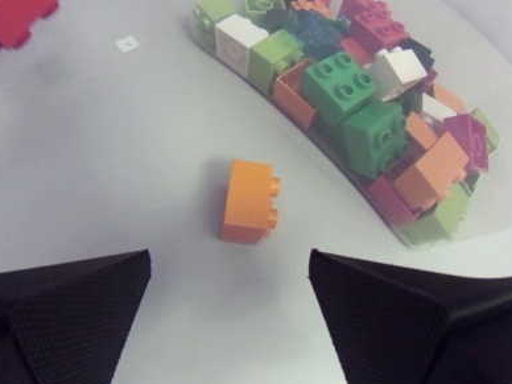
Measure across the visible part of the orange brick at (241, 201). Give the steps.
True span ≈ 2.2 cm
Endpoints: (224, 199), (273, 206)
Span in the image = √((273 − 224)² + (206 − 199)²) = 49 px
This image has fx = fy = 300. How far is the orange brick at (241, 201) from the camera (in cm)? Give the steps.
Depth = focal length × true span ÷ span in the image = 300 × 2.2 ÷ 49 = 13.5 cm
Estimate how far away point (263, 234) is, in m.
0.13
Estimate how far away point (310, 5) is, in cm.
10.7
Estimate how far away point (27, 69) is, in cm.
20.0
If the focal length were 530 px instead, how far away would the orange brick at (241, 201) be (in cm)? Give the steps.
Depth = focal length × true span ÷ span in the image = 530 × 2.2 ÷ 49 = 23.8 cm
